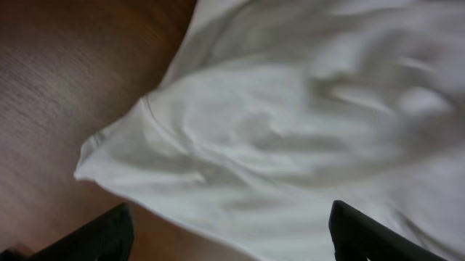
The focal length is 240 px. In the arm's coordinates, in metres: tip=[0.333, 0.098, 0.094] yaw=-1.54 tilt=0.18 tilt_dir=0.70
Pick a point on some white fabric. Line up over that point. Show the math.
White fabric: at (299, 116)
Going straight down, the gripper lands at: (246, 132)
Error right in the image ≈ 0.041 m
Error up in the image ≈ 0.015 m
Image right, in the arm's axes = (cos(yaw), sin(yaw)) = (cos(-1.54), sin(-1.54)) = (0.031, -1.000)
Image up, in the arm's axes = (-sin(yaw), cos(yaw)) = (1.000, 0.031)
Move = error right * image right + error up * image up = 0.041 * (0.031, -1.000) + 0.015 * (1.000, 0.031) = (0.016, -0.041) m
Target = tip + move = (0.333, 0.098) + (0.016, -0.041) = (0.349, 0.057) m
Distance to move = sqrt(0.016^2 + (-0.041)^2) = 0.044 m
Lined up before the move (within 0.02 m)? 0.044 >= 0.02, so no
